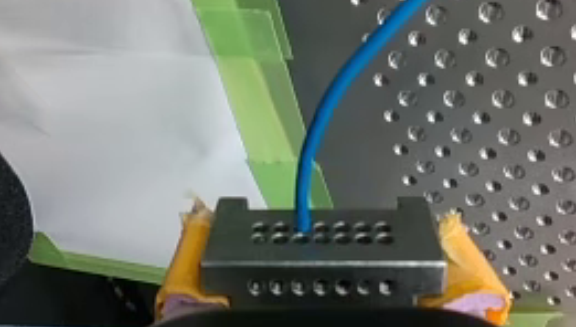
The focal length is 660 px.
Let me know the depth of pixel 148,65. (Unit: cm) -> 34.5 centimeters, roughly.
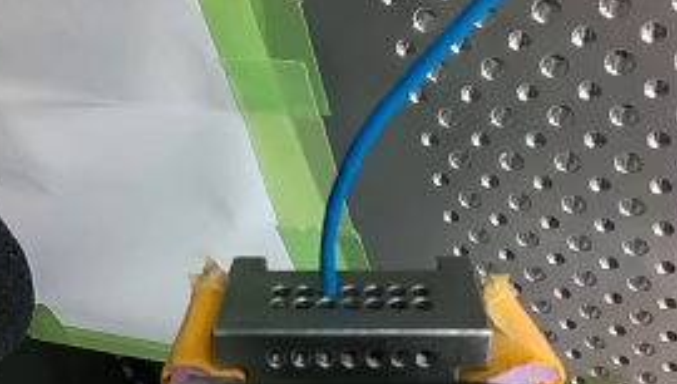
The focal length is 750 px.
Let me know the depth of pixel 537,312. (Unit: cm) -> 33.1 centimeters, roughly.
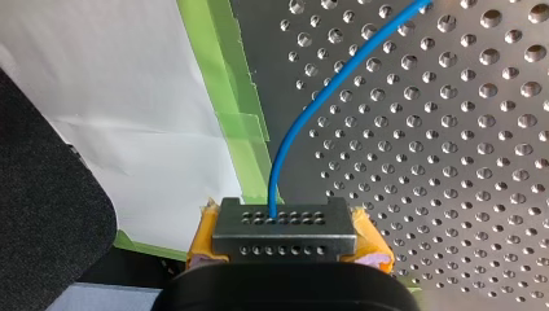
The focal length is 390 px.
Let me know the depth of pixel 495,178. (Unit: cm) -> 24.9 centimeters, roughly.
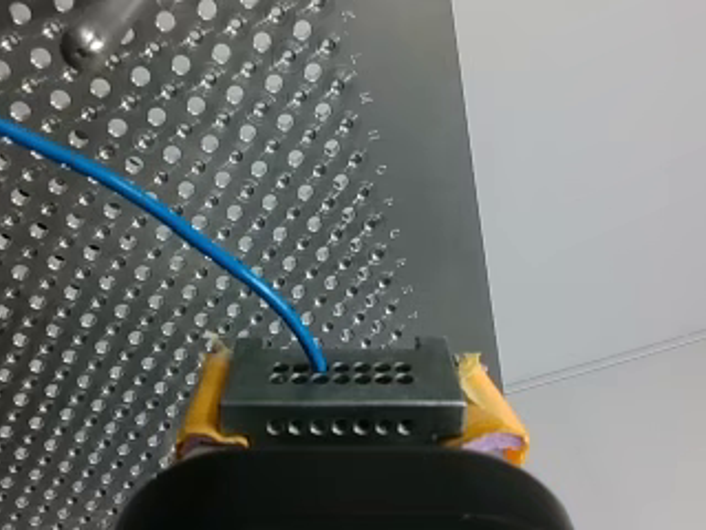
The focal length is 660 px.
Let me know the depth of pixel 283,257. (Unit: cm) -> 37.8 centimeters, roughly.
